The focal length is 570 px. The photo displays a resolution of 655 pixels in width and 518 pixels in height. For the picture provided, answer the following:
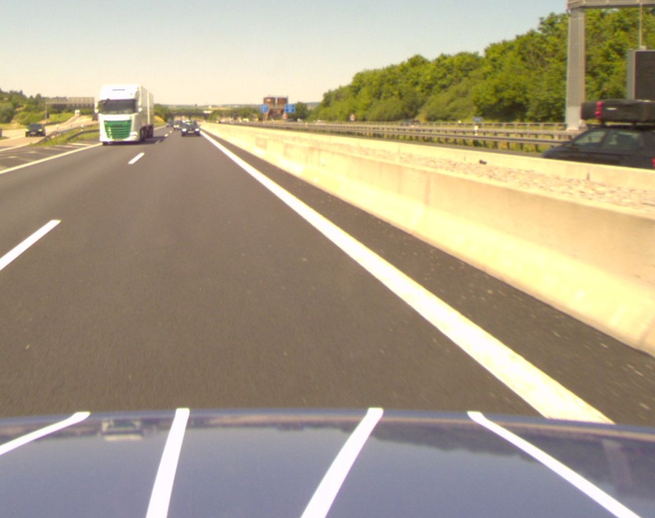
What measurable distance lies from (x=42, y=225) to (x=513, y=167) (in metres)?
7.91

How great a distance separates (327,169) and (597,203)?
5.77 meters

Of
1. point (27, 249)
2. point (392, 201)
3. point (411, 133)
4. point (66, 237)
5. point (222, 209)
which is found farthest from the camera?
point (411, 133)

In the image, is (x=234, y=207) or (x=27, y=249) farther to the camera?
(x=234, y=207)

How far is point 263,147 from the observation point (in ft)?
71.5

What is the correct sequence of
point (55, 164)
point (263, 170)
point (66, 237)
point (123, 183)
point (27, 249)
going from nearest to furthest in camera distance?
point (27, 249)
point (66, 237)
point (123, 183)
point (263, 170)
point (55, 164)

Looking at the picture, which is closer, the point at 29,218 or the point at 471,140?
the point at 29,218

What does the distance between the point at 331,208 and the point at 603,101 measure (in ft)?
196

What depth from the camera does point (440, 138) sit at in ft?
147

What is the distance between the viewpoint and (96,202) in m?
11.0

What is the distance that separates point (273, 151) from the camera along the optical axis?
63.0 ft

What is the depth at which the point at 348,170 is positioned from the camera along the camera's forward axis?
35.5 ft

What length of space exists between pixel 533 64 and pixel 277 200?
71.4 m

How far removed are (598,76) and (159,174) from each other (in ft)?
202

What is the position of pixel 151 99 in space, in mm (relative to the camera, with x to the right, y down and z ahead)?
(-14512, -12786, 43994)

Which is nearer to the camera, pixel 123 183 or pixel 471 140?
pixel 123 183

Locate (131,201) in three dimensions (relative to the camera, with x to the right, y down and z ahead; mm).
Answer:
(-4003, -1071, 11129)

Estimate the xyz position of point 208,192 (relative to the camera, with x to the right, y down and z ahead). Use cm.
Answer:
(-265, -138, 1232)

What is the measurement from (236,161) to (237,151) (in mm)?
5619

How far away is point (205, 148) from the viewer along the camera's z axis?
28.2 m

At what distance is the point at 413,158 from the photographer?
47.4 feet

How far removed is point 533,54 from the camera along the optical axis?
244ft

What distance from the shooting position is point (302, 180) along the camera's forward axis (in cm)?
1392
